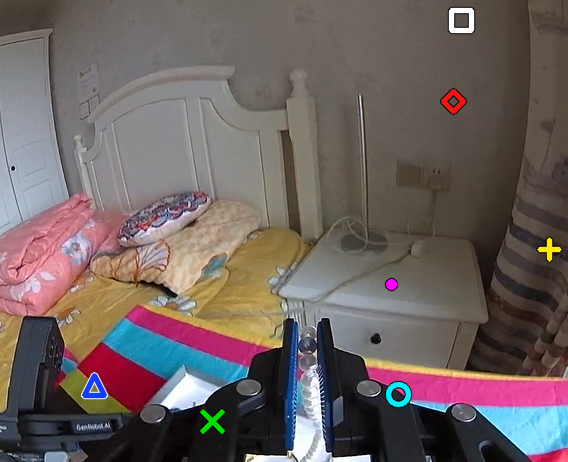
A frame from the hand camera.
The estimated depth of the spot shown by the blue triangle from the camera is 33 cm.
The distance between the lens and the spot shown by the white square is 63 cm.
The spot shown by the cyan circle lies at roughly 7 cm from the camera.
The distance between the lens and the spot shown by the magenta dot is 72 cm.
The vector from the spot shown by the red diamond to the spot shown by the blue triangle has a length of 106 cm.
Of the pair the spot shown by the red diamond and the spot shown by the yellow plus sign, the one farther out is the spot shown by the red diamond.
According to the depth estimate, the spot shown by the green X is 6 cm from the camera.
